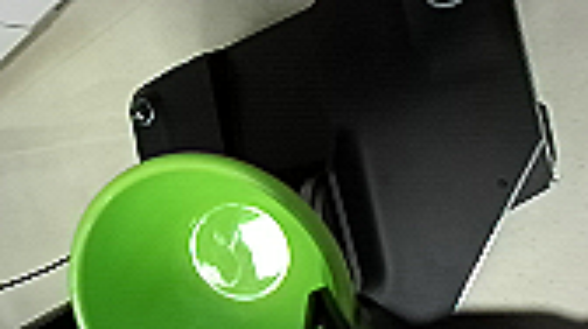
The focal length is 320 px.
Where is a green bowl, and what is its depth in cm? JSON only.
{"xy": [204, 250], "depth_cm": 17.5}
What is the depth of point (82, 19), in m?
1.05
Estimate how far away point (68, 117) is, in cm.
121.5
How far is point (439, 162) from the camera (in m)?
0.37
